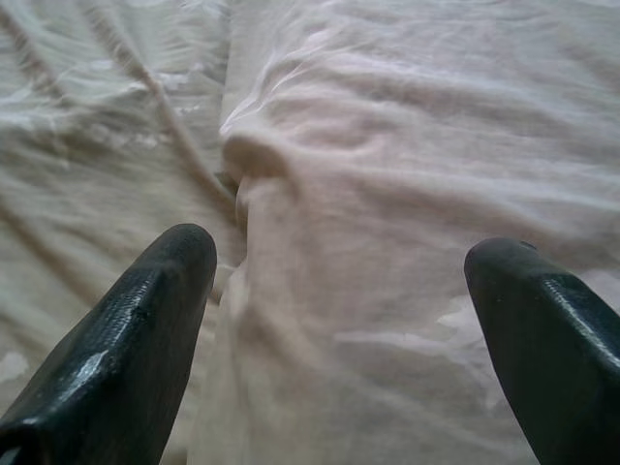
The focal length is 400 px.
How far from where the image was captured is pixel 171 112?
1.020ft

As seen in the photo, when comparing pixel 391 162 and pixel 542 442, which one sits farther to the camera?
pixel 391 162

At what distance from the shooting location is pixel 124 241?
262 mm

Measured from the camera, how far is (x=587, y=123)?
21.8cm

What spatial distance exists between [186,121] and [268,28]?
9.6 cm

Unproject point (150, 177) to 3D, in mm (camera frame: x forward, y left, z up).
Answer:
(289, 123, 41)

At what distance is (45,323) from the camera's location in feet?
0.757

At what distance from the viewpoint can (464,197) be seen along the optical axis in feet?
0.600

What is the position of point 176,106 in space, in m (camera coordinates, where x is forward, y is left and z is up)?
(0.315, 0.112, 0.104)

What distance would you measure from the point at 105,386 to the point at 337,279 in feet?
0.374

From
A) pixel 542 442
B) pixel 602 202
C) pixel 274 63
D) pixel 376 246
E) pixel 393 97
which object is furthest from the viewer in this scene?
pixel 274 63

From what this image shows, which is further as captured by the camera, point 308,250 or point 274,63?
point 274,63

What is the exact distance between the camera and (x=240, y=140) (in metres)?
0.236

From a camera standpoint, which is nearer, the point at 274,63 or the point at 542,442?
the point at 542,442

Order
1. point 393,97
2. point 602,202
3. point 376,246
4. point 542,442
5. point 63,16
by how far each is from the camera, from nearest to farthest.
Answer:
point 542,442
point 376,246
point 602,202
point 393,97
point 63,16

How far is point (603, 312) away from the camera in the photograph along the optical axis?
0.064m

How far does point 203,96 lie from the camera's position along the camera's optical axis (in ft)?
1.070

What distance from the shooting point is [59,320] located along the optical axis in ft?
0.765

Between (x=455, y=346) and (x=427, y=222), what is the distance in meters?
0.054

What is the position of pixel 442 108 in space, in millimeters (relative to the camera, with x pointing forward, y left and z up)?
(217, -72, 70)

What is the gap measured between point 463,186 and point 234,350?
0.134 metres

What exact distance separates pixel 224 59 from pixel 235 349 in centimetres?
28.1

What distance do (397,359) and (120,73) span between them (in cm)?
32.0
